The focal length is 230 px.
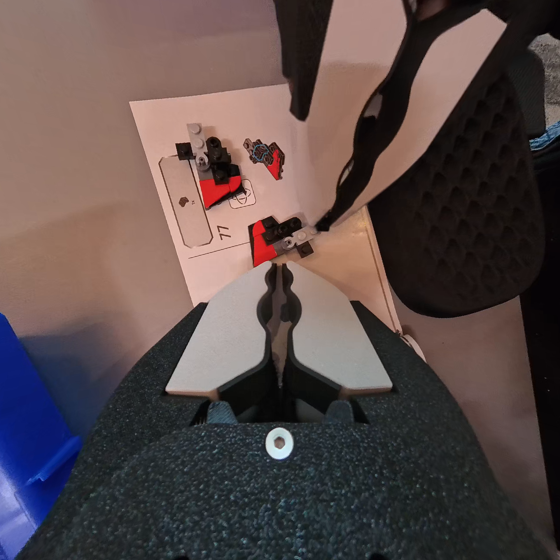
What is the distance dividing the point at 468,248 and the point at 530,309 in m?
0.091

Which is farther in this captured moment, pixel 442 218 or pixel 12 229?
pixel 442 218

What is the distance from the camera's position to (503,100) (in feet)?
0.538

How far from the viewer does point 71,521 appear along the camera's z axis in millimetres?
43

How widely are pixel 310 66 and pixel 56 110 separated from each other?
0.143 m

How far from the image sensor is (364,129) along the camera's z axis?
0.412 feet

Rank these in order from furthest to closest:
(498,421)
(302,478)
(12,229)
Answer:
(498,421) → (12,229) → (302,478)

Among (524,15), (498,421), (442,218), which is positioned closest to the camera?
(524,15)

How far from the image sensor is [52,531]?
0.042 metres

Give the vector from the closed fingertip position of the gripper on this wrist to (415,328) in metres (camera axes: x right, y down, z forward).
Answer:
(0.098, 0.044, 0.025)

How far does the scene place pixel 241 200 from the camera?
14.7cm

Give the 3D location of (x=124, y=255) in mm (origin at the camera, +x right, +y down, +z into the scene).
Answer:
(-89, -14, 134)

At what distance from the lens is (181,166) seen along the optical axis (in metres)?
0.140

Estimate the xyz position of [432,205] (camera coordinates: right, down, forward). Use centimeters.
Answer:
(10.0, -4.9, 15.3)

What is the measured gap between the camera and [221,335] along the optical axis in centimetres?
8.1

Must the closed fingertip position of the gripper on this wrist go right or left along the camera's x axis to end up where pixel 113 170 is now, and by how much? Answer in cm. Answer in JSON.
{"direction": "left", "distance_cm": 9.4}

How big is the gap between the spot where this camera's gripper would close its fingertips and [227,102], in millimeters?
107

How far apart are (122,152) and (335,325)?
0.150 metres

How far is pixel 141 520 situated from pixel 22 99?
0.197 m

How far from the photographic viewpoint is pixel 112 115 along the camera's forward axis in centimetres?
13.3

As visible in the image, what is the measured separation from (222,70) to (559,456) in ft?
1.214

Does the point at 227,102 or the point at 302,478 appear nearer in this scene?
the point at 302,478

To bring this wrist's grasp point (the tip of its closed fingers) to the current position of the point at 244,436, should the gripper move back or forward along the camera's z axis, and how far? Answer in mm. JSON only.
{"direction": "back", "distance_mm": 93}

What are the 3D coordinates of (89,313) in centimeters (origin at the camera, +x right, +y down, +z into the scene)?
(-10.5, 1.8, 13.0)

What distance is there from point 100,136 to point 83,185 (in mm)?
29

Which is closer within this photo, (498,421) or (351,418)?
(351,418)

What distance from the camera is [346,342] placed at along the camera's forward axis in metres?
0.078
